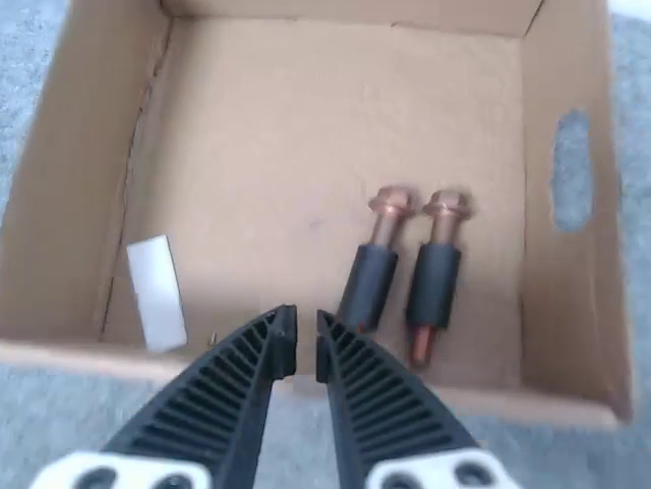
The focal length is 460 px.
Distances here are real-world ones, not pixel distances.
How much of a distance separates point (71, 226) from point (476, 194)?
176 millimetres

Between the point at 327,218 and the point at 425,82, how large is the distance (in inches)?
3.46

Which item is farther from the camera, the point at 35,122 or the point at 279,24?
the point at 279,24

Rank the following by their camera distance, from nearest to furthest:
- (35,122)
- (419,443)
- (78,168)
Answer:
(419,443)
(35,122)
(78,168)

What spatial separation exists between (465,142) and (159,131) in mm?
151

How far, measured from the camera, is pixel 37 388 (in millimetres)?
199

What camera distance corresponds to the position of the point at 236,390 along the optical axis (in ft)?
0.314

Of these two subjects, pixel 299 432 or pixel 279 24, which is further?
pixel 279 24

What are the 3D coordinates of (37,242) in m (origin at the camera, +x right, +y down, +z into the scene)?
(-0.106, -0.001, 0.164)

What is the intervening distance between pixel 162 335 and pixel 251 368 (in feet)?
0.378

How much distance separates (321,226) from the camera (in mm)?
215

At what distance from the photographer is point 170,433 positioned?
82 millimetres

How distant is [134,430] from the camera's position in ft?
0.266

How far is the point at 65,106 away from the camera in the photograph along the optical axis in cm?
17.7

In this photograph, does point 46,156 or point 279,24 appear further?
point 279,24

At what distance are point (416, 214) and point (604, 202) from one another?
8.2 centimetres

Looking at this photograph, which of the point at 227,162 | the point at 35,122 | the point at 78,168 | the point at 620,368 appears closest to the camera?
the point at 620,368

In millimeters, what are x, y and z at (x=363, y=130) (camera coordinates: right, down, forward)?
(14, -56, 227)

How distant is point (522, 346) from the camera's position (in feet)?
0.648

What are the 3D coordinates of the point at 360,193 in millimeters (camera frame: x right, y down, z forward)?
(12, -25, 219)

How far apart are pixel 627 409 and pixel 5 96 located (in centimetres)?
30.1

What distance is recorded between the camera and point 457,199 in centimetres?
20.4

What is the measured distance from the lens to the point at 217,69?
9.30 inches
